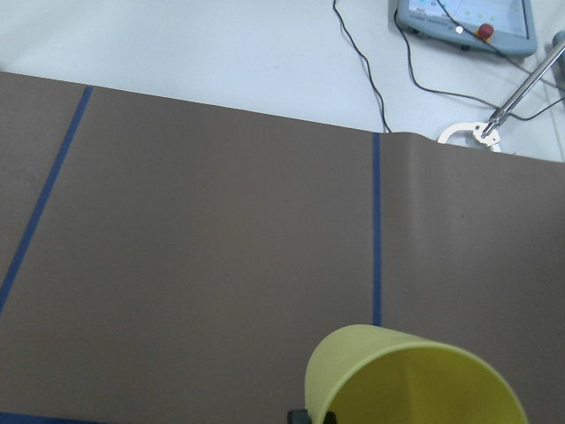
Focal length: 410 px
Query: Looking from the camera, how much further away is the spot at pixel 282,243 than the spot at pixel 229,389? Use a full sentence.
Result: From the viewpoint, the spot at pixel 282,243 is farther than the spot at pixel 229,389 by approximately 76 millimetres.
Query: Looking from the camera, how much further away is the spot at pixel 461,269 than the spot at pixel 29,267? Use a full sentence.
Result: From the viewpoint, the spot at pixel 461,269 is farther than the spot at pixel 29,267 by approximately 63 millimetres.
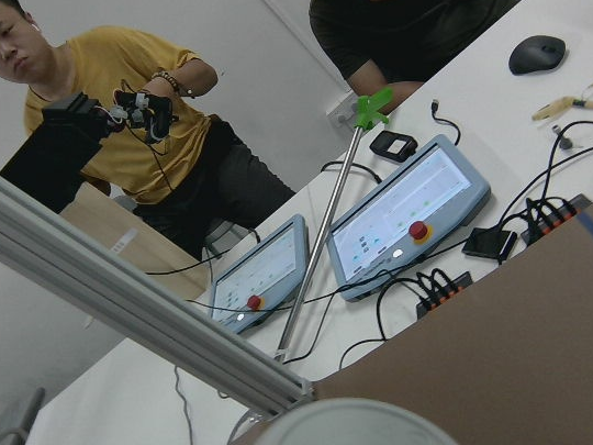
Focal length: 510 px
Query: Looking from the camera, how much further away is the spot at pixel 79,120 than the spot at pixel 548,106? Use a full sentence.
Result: From the viewpoint, the spot at pixel 79,120 is farther than the spot at pixel 548,106 by approximately 276 millimetres.
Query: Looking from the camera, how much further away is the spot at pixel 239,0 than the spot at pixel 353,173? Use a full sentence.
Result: From the viewpoint, the spot at pixel 239,0 is farther than the spot at pixel 353,173 by approximately 1032 millimetres.
